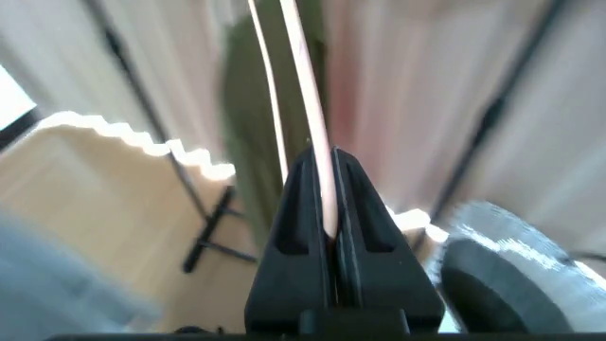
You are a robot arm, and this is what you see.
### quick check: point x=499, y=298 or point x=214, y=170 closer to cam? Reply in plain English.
The nearer one is point x=499, y=298.

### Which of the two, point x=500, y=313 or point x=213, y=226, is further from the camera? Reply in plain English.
That's point x=213, y=226.

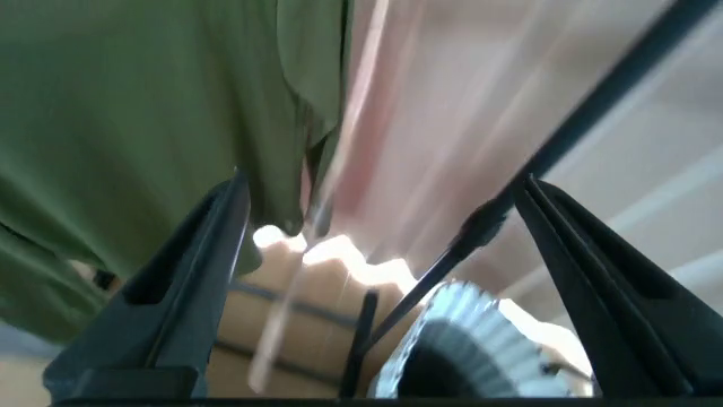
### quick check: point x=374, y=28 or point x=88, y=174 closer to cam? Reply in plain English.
The nearer one is point x=88, y=174.

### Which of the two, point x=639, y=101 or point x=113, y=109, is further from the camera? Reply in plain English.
That's point x=639, y=101.

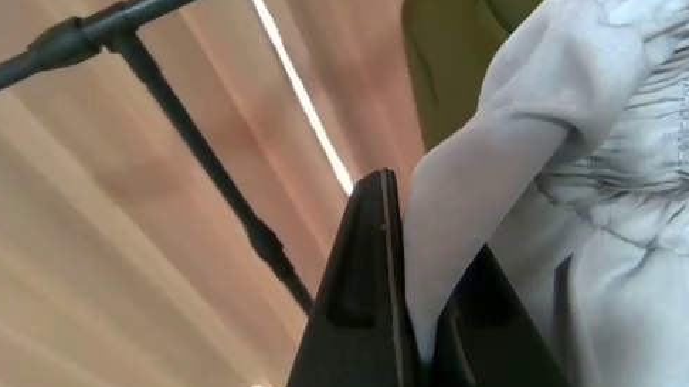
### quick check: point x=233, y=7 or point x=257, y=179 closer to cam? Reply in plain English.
The nearer one is point x=233, y=7.

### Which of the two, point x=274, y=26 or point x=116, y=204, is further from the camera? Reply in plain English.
That's point x=116, y=204.

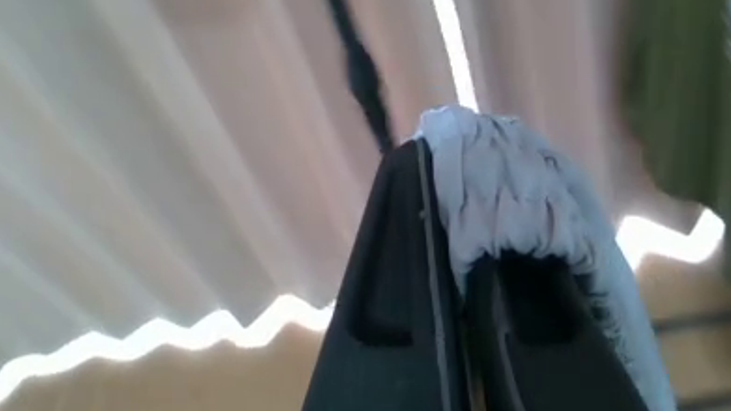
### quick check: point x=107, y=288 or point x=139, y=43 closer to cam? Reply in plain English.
The nearer one is point x=139, y=43.

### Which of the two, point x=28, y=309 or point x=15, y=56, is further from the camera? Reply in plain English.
That's point x=28, y=309.

